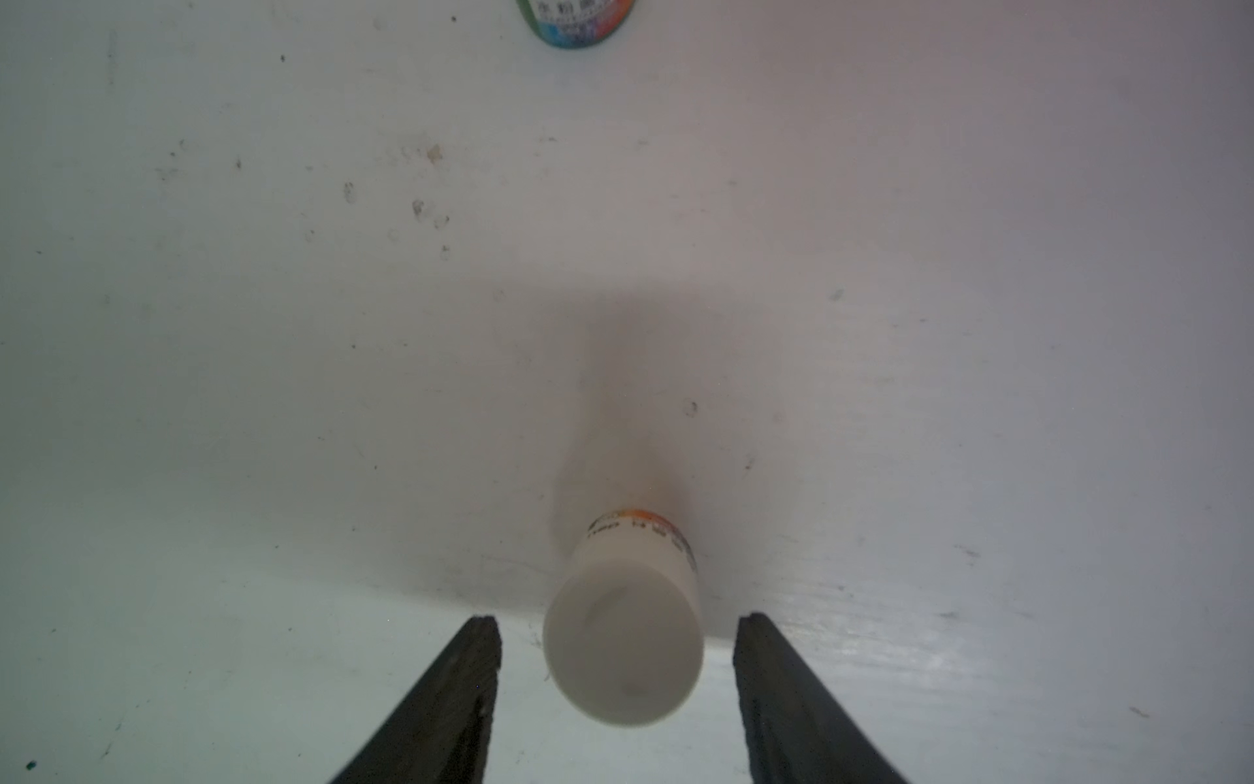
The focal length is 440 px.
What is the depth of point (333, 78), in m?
0.124
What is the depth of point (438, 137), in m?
0.120
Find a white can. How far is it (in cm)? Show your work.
Location: (603, 654)
Opposite edges: (545, 617), (699, 617)
Apparent span = 699 - 545 = 154 px
Physical span ≈ 3.1 cm
Depth = focal length × physical span / apparent span = 440 × 3.1 / 154 = 8.9 cm
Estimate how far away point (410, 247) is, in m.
0.123
